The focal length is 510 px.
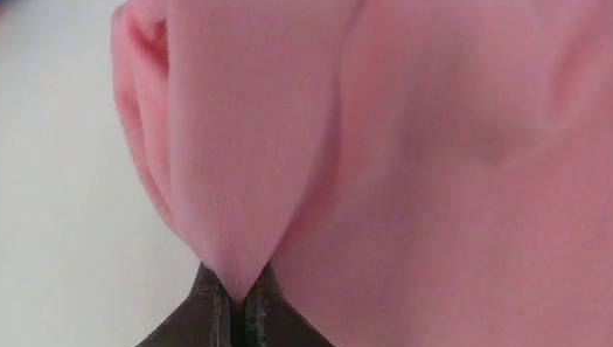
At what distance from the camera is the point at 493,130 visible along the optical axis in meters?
0.159

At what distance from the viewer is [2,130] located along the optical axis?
24.0 cm

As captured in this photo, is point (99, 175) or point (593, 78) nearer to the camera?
point (593, 78)

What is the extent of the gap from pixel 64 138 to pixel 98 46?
0.153 feet

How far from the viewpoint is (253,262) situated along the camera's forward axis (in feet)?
0.394

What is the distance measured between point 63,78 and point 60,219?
67 mm

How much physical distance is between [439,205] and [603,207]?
0.145 ft

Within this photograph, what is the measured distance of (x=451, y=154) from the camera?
0.531ft

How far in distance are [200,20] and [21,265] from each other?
0.191 metres

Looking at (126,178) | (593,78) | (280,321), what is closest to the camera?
(280,321)

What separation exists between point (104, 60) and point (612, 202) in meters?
0.195

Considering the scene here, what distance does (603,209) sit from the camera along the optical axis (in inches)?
6.08

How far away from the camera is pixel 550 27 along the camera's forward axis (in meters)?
0.153

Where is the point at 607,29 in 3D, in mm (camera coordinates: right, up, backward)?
(81, 38, -149)

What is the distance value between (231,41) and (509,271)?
0.108 meters

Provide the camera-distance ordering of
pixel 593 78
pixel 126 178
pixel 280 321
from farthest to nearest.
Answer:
pixel 126 178 > pixel 593 78 > pixel 280 321

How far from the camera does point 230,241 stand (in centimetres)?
11.9

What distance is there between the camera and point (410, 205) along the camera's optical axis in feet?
0.536

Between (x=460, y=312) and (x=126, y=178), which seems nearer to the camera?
(x=460, y=312)

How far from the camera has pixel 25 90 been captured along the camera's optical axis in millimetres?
233

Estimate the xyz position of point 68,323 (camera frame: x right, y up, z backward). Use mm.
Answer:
(-121, -76, -239)

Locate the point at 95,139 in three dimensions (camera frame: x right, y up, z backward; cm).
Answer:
(-9.7, 1.6, -22.1)

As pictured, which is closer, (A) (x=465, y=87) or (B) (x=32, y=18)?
(A) (x=465, y=87)
